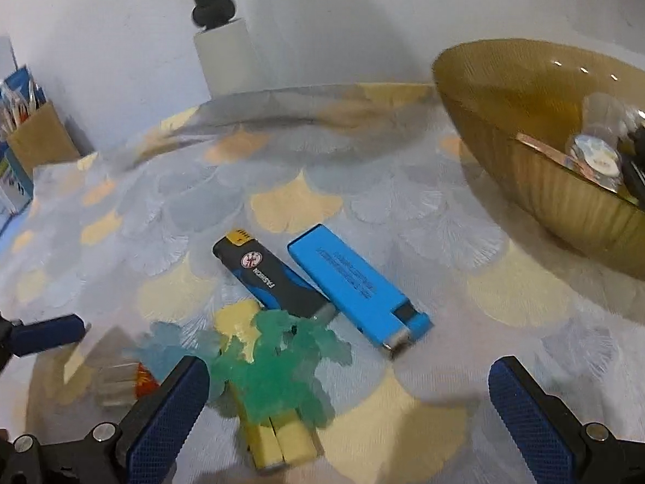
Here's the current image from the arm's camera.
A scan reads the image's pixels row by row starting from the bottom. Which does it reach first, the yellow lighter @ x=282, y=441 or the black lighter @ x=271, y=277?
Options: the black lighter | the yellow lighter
the yellow lighter
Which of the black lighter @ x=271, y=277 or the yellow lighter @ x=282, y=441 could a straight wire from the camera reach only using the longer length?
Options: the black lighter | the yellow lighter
the black lighter
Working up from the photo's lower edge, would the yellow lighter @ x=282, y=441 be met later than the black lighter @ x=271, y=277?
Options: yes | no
no
